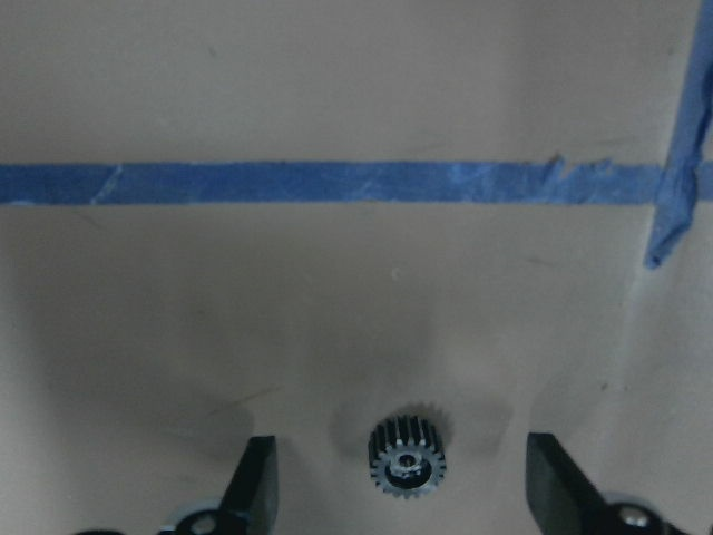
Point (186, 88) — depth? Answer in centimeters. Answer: 11.7 cm
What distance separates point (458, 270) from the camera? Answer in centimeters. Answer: 13.4 cm
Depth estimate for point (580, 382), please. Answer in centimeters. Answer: 14.8 cm
